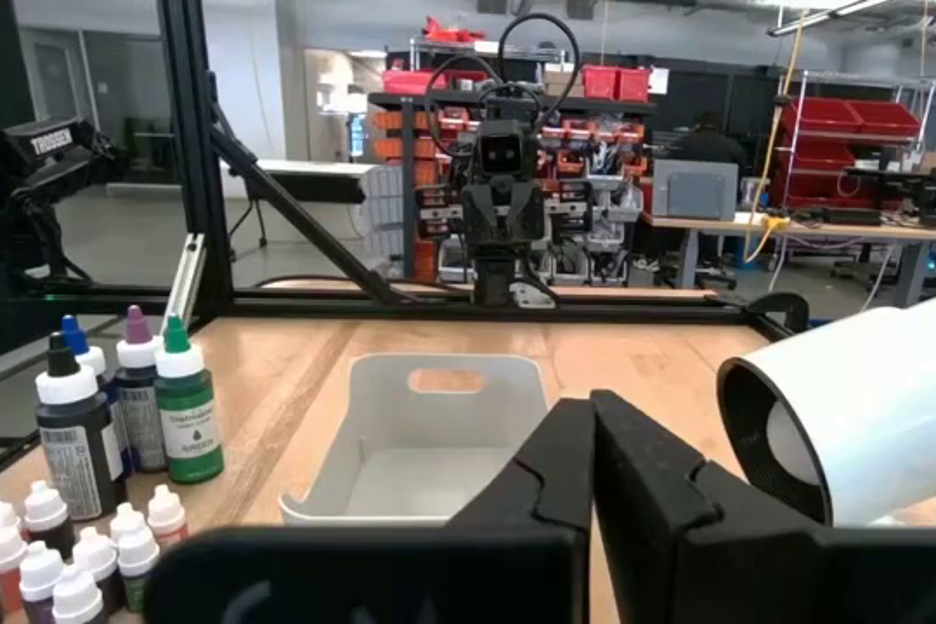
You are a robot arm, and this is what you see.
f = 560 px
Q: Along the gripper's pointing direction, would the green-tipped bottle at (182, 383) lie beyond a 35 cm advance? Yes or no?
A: no
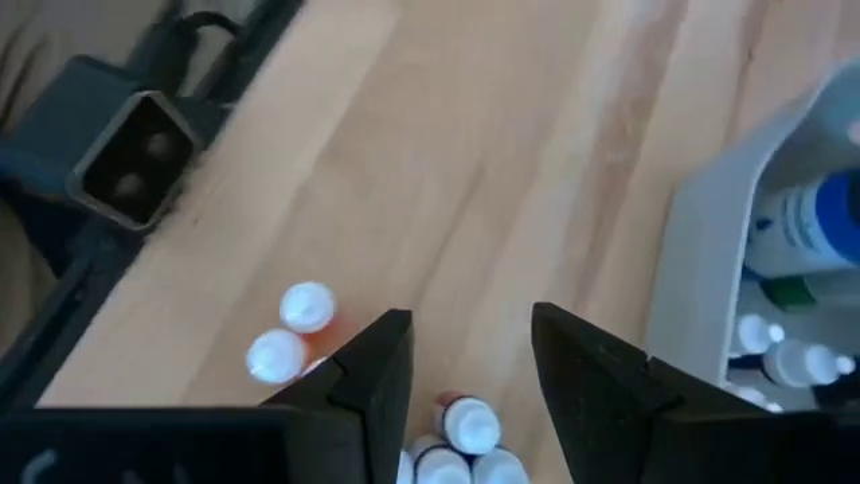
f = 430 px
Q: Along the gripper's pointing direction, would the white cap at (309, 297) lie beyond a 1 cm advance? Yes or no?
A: yes
